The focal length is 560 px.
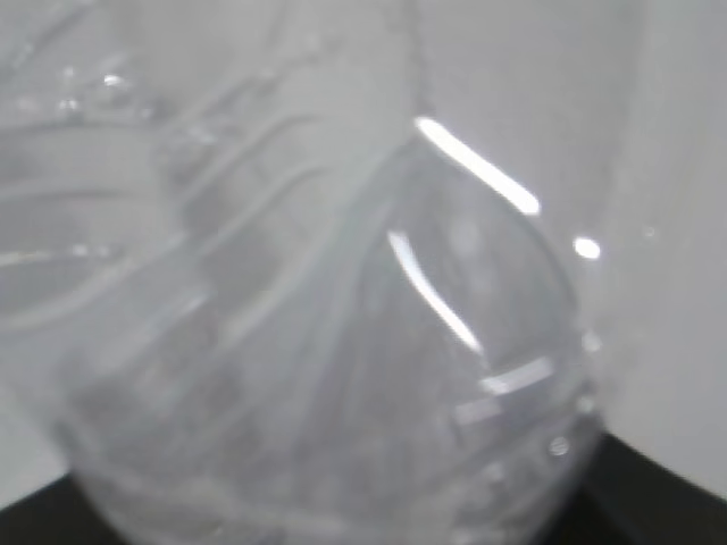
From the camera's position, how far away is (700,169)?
12.28 inches
